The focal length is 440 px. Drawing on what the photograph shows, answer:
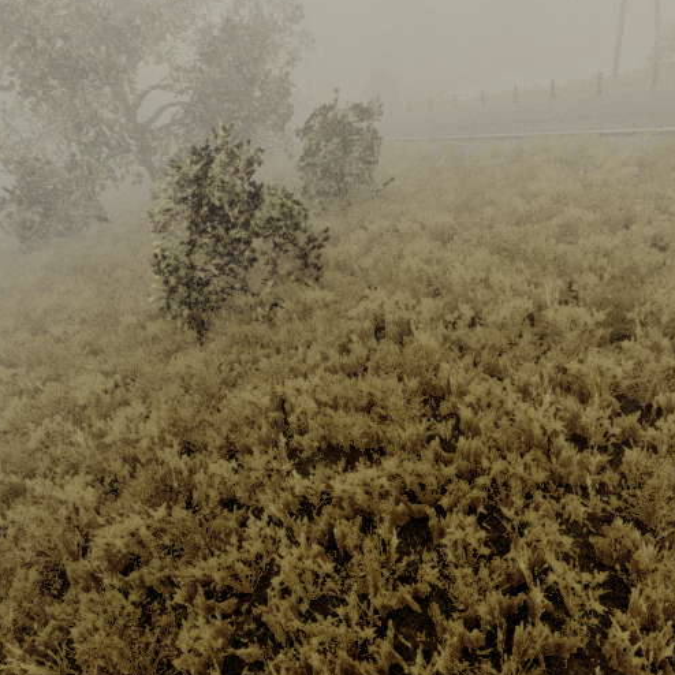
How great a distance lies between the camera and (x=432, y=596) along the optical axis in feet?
11.4

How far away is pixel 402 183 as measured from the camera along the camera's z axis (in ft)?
47.6

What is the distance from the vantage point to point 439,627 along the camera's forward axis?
124 inches

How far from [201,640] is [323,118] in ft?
42.2

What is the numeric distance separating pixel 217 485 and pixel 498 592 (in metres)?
2.97

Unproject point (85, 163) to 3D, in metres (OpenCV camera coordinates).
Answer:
(-8.16, -5.62, 14.38)

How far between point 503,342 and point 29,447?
637 cm

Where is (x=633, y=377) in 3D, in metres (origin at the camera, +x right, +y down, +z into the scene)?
(3.30, 0.46, 4.86)

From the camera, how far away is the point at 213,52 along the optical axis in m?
14.3

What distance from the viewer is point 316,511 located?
4.40 m

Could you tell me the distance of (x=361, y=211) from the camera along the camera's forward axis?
12360 mm

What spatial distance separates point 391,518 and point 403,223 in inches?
295

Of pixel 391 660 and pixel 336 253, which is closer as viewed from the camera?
pixel 391 660

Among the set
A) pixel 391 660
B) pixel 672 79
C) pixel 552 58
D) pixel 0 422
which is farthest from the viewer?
pixel 552 58

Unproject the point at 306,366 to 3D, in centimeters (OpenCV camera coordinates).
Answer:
(-44, 43, 629)

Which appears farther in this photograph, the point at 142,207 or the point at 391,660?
the point at 142,207

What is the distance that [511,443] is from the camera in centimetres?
445

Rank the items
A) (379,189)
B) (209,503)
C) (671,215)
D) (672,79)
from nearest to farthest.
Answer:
(209,503)
(671,215)
(379,189)
(672,79)

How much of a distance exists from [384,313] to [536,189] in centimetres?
579

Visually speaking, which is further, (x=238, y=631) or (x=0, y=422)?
(x=0, y=422)

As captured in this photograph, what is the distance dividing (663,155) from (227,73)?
42.1 ft

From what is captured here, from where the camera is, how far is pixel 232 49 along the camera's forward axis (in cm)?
1634
